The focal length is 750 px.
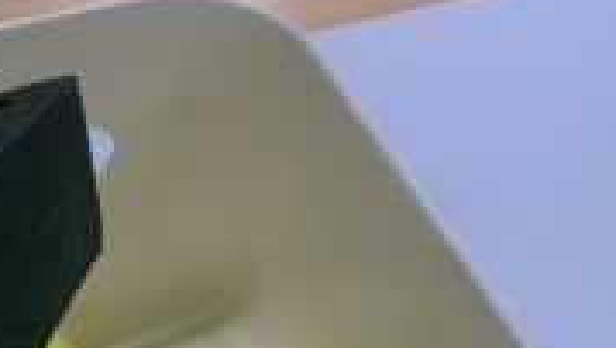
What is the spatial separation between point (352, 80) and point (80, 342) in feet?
0.58

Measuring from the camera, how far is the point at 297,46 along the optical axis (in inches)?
7.03

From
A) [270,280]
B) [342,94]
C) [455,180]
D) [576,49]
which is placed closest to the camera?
[342,94]

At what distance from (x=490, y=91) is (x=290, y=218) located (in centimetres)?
18.4

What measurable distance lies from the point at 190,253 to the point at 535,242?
152 millimetres

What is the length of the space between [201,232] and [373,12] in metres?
0.22

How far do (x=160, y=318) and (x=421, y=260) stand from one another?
0.495 ft

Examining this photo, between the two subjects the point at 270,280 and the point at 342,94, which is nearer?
the point at 342,94

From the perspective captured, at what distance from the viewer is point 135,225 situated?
24.6 cm

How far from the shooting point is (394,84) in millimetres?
373

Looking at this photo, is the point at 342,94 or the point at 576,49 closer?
the point at 342,94

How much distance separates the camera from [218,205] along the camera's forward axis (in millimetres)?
250

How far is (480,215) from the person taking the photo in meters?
0.33

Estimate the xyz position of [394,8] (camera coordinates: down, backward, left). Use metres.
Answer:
(-0.098, -0.439, -0.052)

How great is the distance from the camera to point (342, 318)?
22.2 cm

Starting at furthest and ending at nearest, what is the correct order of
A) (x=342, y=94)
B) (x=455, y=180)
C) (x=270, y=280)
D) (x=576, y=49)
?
(x=576, y=49)
(x=455, y=180)
(x=270, y=280)
(x=342, y=94)

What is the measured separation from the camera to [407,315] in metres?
0.18

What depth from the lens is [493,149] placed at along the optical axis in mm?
354

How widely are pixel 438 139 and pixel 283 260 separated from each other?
5.06 inches

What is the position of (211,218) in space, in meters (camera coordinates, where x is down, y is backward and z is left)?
(0.015, -0.255, 0.032)

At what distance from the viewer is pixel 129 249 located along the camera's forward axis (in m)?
0.25

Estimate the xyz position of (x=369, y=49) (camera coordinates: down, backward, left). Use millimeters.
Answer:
(-64, -386, -33)

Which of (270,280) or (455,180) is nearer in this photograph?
(270,280)
